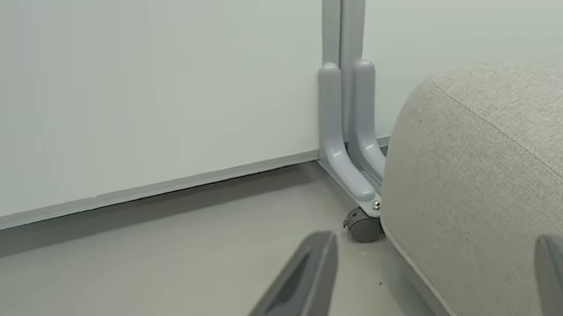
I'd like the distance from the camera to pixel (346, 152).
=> 910 mm
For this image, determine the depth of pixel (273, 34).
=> 801 mm
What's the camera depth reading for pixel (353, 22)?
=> 834 mm
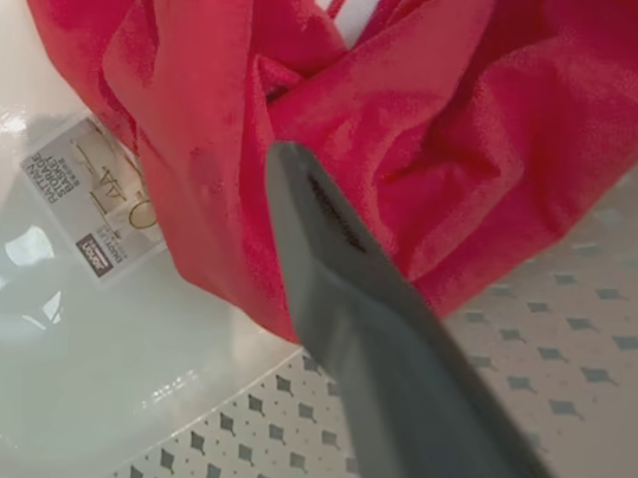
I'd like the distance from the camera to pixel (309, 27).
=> 195 mm
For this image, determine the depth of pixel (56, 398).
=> 259 mm
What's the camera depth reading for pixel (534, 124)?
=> 221 mm
